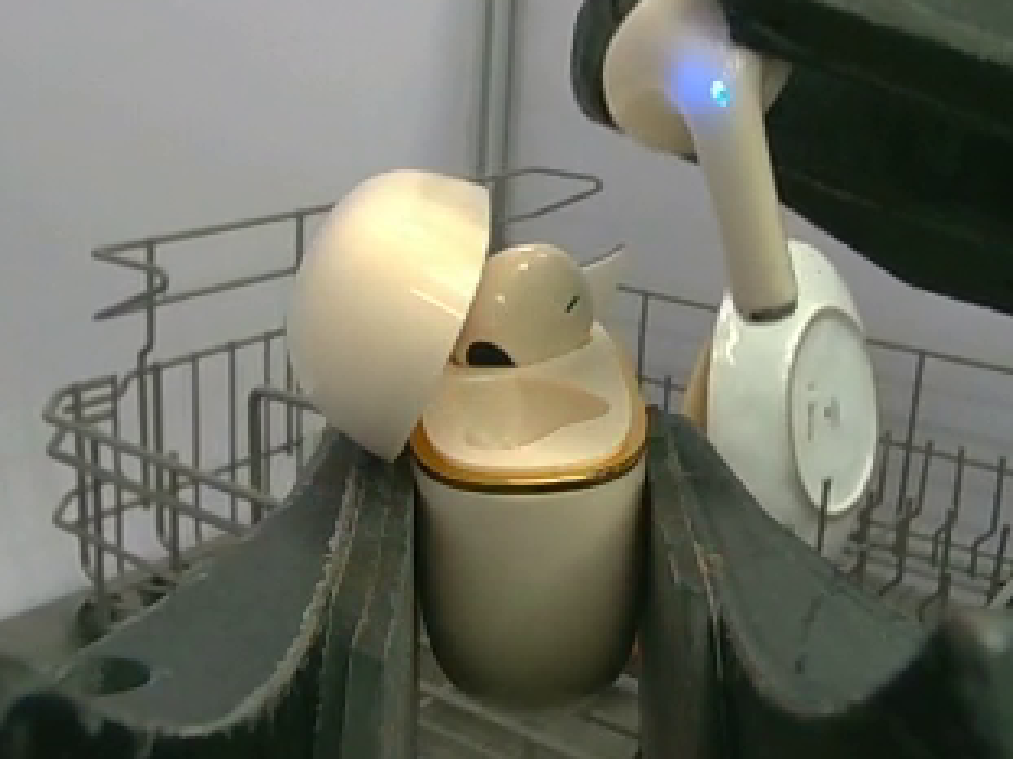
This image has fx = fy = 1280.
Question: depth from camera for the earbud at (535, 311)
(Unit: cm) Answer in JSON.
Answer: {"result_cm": 12.2}

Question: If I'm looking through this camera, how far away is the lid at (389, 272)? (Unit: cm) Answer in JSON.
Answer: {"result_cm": 10.8}

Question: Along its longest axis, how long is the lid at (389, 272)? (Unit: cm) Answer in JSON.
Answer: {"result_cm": 2.4}

